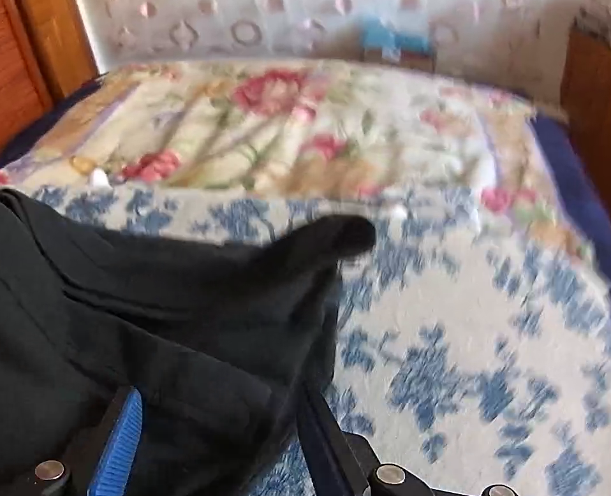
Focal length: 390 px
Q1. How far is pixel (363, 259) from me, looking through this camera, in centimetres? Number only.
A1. 19.6

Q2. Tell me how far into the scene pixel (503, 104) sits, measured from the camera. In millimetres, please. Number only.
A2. 1013

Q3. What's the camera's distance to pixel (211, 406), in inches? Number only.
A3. 4.6

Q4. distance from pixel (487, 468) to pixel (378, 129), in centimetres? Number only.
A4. 81.1

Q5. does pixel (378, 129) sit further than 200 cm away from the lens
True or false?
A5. false

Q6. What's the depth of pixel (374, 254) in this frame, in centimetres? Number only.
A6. 19.8

